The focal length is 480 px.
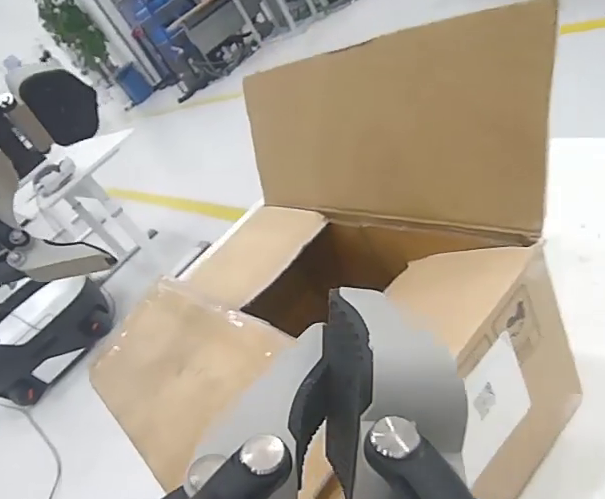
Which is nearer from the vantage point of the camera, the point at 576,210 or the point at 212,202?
the point at 576,210

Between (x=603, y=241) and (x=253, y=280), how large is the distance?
13.03 inches

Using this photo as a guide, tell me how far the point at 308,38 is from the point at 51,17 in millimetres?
3939

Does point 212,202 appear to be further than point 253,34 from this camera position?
No

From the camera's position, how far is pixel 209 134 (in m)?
4.091

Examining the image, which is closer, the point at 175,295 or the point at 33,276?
the point at 33,276

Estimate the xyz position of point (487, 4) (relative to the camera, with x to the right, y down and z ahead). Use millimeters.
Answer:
(1055, -1406, 2904)

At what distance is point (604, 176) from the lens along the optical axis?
50.3 centimetres

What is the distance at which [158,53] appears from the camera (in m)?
6.238

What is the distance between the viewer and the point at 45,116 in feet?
1.061

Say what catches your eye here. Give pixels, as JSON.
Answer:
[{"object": "box", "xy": [403, 126]}]

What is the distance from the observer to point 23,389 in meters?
2.108

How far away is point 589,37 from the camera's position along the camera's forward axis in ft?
6.583

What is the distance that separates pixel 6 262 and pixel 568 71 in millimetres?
2134

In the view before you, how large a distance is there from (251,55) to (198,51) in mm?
572

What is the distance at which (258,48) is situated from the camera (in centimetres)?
553.6

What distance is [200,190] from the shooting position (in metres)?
3.197

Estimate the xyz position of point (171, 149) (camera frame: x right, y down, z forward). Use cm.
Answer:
(-115.7, -83.2, 442.1)
